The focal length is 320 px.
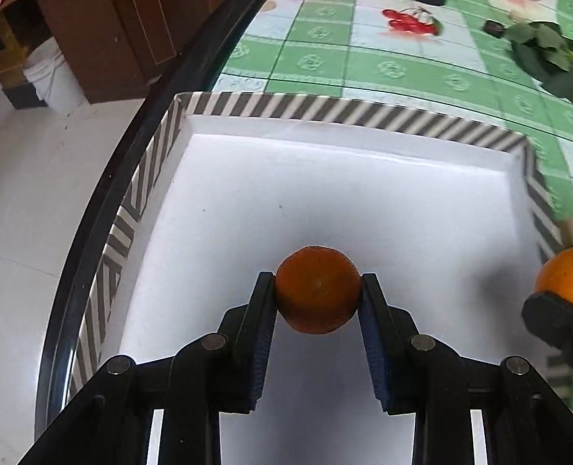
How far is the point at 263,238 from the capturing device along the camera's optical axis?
0.17 m

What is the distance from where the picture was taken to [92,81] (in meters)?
1.21

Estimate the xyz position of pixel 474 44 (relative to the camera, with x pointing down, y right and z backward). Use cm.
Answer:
(-19.6, 19.4, -25.0)

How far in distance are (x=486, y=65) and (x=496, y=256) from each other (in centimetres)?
20.4

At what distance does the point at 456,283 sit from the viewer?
15.3 centimetres

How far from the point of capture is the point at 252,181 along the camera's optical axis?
7.38 inches

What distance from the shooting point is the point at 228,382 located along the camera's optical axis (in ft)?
0.24

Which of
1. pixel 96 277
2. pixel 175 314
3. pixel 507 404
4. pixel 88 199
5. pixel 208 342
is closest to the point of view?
pixel 507 404

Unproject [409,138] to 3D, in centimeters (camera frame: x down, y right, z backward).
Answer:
(-5.6, 7.3, -17.5)

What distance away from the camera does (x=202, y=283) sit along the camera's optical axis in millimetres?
163

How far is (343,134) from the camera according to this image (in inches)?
7.24

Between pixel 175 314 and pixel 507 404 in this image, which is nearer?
pixel 507 404

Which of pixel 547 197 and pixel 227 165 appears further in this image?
pixel 227 165

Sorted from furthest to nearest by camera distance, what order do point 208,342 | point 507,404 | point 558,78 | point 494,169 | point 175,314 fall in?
point 558,78
point 494,169
point 175,314
point 208,342
point 507,404

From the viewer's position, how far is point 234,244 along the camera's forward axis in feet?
0.56

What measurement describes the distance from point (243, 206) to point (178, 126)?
0.219 ft

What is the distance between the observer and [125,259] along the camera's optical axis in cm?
15.1

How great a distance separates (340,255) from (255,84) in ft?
0.57

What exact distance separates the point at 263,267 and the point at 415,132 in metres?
0.12

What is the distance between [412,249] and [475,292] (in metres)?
0.04

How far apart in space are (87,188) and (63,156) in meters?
0.31

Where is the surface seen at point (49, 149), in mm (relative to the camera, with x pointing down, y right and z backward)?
(-383, -1210, -1245)

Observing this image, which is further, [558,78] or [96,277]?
[558,78]
